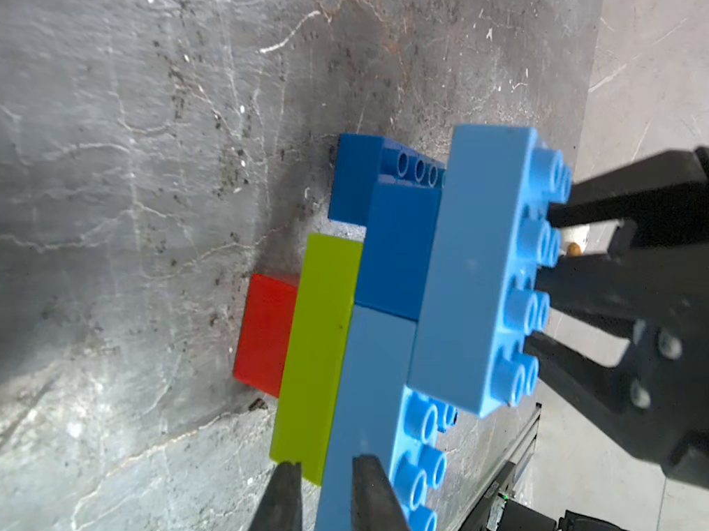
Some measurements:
how far sideways is the small red plastic brick at [270, 301] from the tool tip
Report lengths in cm. Leave out the unit. Count right as positive.

-1.7

how far sideways is the light-blue brick at [485, 306] from the tool tip
Report lengths in cm. Leave out the unit. Positive means right.

3.6

From this vantage point, how far off is the light-blue brick at [485, 306], in cm? Leave out the unit.

10.7

The lime-green brick at [326, 292]: lateral and vertical shift needed to align the TCP, in cm? Leave out the unit. Use signs: + is right and up.

0.0, 1.6

What forward advance puts the fingertips level with the lime-green brick at [326, 292], in cm? Leave out the unit.

4.3

How far forward must the end effector still travel before its fingertips come level with the small red plastic brick at [270, 301], in cm? Leave out the unit.

5.6

